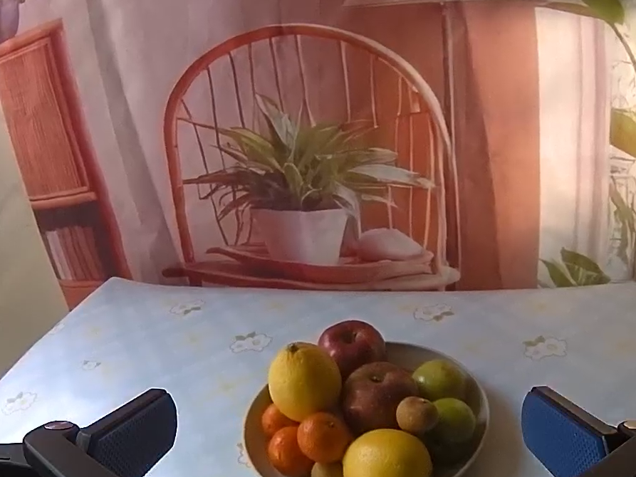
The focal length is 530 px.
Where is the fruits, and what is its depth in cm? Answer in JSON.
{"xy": [367, 411], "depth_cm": 37.4}
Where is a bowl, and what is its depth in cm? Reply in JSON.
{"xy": [449, 475], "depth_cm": 35.5}
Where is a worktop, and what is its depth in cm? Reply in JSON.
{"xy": [624, 361], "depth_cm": 45.0}
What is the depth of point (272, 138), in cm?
68.1
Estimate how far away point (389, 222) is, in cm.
70.2
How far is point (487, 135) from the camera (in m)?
0.63
